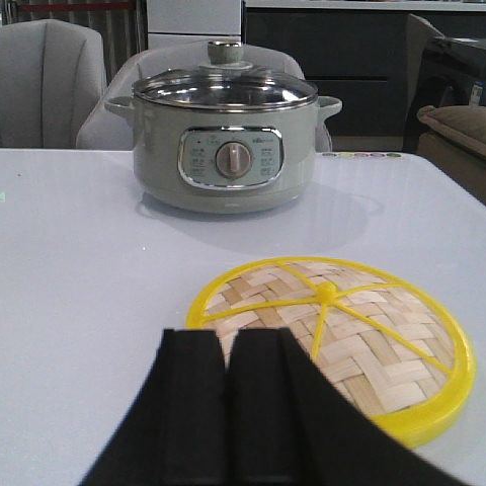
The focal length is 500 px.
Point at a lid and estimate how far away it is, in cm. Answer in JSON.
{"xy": [346, 334], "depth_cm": 35.8}
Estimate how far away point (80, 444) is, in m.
0.311
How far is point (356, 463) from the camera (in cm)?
7.0
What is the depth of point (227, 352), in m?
0.357
